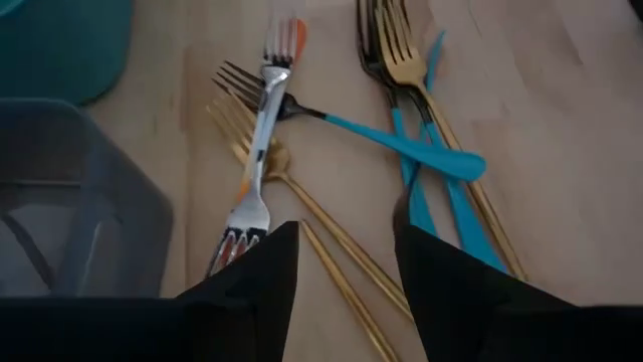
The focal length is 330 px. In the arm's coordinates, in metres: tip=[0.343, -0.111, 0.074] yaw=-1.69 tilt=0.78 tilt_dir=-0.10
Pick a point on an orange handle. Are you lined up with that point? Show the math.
Orange handle: at (300, 38)
Spot straight below the gripper: (345, 277)
Offset right in the picture ≈ -0.028 m
Offset up in the picture ≈ 0.169 m
Picture right, in the arm's axes = (cos(yaw), sin(yaw)) = (cos(-1.69), sin(-1.69)) = (-0.119, -0.993)
Picture up, in the arm's axes = (-sin(yaw), cos(yaw)) = (0.993, -0.119)
Move = offset right × picture right + offset up × picture up = -0.028 × (-0.119, -0.993) + 0.169 × (0.993, -0.119) = (0.171, 0.008) m
New position = tip + move = (0.343, -0.111) + (0.171, 0.008) = (0.514, -0.103) m
Length of the move = √(0.171² + 0.008²) = 0.171 m
Lined up (within 0.02 m)? 0.171 ≥ 0.02, so no
